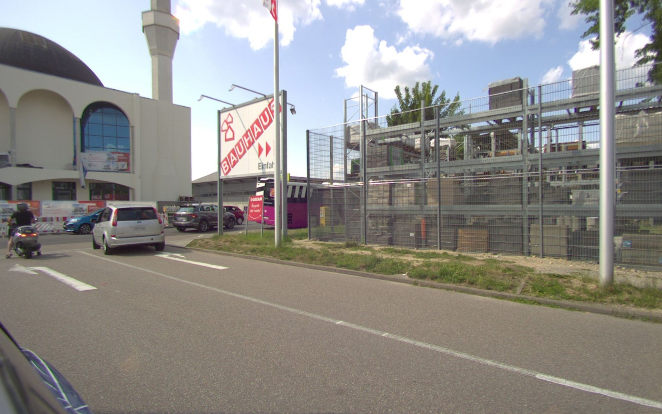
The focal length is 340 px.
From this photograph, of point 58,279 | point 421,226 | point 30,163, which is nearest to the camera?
point 58,279

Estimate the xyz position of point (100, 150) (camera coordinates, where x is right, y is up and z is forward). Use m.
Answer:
(-20.51, 4.86, 31.28)

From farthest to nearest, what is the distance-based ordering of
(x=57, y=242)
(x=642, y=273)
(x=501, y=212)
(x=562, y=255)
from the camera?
(x=57, y=242) > (x=501, y=212) > (x=562, y=255) > (x=642, y=273)

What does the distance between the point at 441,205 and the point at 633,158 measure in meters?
4.53

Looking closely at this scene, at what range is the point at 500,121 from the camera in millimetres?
10111

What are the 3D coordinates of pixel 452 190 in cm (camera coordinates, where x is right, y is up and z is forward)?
(366, 42, 995)

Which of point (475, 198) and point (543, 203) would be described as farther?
point (475, 198)

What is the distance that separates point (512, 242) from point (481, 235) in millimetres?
781

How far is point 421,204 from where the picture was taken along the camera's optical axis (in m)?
10.6

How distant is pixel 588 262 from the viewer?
757cm

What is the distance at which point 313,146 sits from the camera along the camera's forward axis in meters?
12.9

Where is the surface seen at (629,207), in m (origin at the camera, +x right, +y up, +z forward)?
(6.62, -0.04, 7.52)

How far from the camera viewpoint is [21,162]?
27370 mm

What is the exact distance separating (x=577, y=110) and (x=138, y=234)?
12.9 m

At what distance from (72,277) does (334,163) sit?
9.31m

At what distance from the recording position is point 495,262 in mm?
7691

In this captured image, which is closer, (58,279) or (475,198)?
(58,279)

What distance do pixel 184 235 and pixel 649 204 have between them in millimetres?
19389

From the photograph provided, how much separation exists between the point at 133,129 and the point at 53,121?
586 cm

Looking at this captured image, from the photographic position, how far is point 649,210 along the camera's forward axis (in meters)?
7.24

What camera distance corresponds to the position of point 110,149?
31.7 meters

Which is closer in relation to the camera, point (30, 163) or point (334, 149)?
point (334, 149)

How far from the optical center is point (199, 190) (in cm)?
5296
